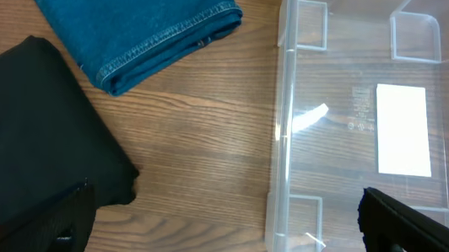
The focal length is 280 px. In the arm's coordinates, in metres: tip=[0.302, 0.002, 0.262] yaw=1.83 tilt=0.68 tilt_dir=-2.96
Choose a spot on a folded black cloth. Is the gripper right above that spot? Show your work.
Folded black cloth: at (31, 134)
Going straight down, the gripper lands at: (213, 171)
Offset right in the image ≈ -0.211 m
Offset up in the image ≈ 0.042 m
Image right, in the arm's axes = (cos(yaw), sin(yaw)) = (cos(1.83), sin(1.83)) = (-0.256, 0.967)
Image up, in the arm's axes = (-sin(yaw), cos(yaw)) = (-0.967, -0.256)
Move = offset right × image right + offset up × image up = -0.211 × (-0.256, 0.967) + 0.042 × (-0.967, -0.256) = (0.013, -0.215) m
Goal = tip + move = (0.302, 0.002) + (0.013, -0.215) = (0.315, -0.213) m
Length of the move = √(0.013² + (-0.215)²) = 0.215 m
Lined up (within 0.02 m)? 0.215 ≥ 0.02, so no
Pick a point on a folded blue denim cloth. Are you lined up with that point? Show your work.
Folded blue denim cloth: at (124, 17)
Going straight down, the gripper lands at: (213, 171)
Offset right in the image ≈ -0.113 m
Offset up in the image ≈ 0.184 m
Image right, in the arm's axes = (cos(yaw), sin(yaw)) = (cos(1.83), sin(1.83)) = (-0.256, 0.967)
Image up, in the arm's axes = (-sin(yaw), cos(yaw)) = (-0.967, -0.256)
Move = offset right × image right + offset up × image up = -0.113 × (-0.256, 0.967) + 0.184 × (-0.967, -0.256) = (-0.149, -0.156) m
Goal = tip + move = (0.302, 0.002) + (-0.149, -0.156) = (0.153, -0.154) m
Length of the move = √((-0.149)² + (-0.156)²) = 0.216 m
Lined up (within 0.02 m)? 0.216 ≥ 0.02, so no
